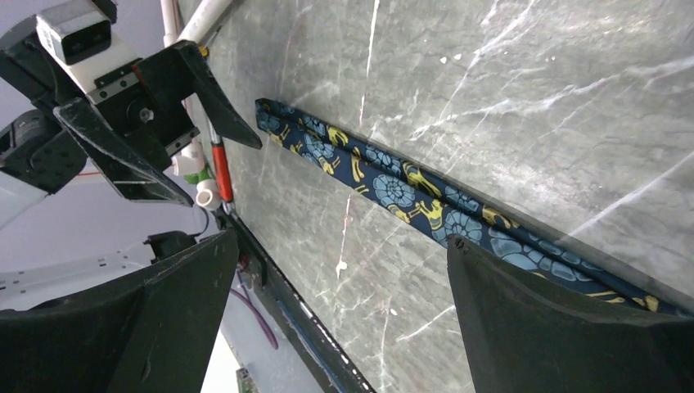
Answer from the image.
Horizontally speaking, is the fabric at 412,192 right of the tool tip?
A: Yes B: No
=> A: Yes
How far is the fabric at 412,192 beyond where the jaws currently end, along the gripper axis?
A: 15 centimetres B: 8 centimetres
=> B: 8 centimetres
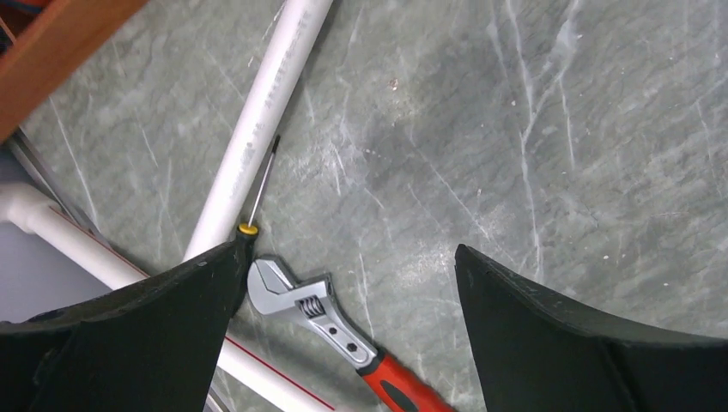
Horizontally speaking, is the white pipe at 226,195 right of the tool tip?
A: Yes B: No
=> B: No
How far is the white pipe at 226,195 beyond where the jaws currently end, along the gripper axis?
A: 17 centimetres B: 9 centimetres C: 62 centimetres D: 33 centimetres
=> B: 9 centimetres
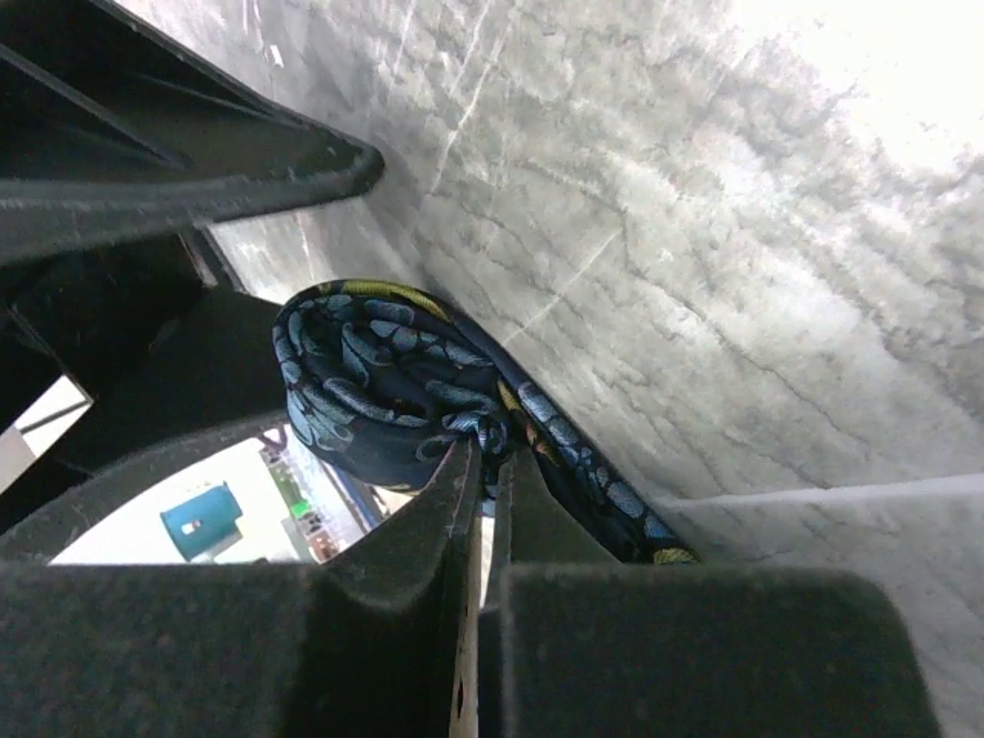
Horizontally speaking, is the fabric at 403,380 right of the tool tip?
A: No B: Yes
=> A: No
